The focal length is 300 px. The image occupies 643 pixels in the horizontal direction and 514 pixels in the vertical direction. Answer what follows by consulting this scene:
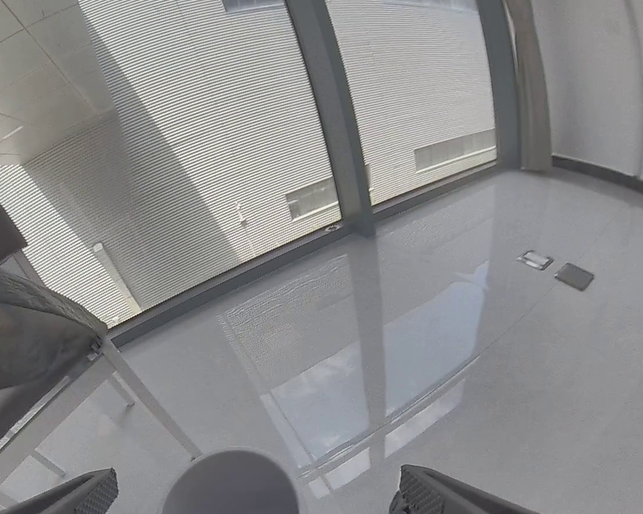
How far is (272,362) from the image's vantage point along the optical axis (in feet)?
2.806

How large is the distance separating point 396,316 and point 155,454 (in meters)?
0.829

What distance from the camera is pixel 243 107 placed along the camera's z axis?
117.7cm

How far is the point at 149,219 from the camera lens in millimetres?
1070

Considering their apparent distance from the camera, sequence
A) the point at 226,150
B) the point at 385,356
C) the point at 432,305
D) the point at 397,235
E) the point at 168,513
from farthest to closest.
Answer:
1. the point at 397,235
2. the point at 226,150
3. the point at 432,305
4. the point at 385,356
5. the point at 168,513

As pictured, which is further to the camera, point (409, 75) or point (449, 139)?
point (449, 139)

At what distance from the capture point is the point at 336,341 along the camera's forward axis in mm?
895

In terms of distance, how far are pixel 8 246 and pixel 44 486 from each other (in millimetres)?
725

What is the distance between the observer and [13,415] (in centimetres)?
27.2

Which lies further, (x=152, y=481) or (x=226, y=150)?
(x=226, y=150)

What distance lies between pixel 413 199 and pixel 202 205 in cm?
112.5

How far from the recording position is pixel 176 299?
116.8cm

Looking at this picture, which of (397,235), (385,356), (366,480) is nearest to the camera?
(366,480)

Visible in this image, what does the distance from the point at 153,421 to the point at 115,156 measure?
95.4 centimetres

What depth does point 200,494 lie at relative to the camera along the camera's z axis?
35.7 cm

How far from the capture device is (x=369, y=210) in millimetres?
1447

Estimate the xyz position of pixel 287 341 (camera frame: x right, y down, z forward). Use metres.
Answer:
(-0.105, 0.266, 0.930)

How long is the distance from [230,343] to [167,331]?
1.084 ft

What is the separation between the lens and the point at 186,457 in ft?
1.923

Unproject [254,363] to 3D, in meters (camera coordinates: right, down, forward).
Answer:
(-0.201, 0.324, 0.862)

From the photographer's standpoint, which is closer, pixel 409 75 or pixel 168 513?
pixel 168 513

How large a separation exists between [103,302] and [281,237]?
85.0 cm

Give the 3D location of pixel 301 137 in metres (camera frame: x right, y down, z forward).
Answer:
(-0.075, -0.539, 1.349)
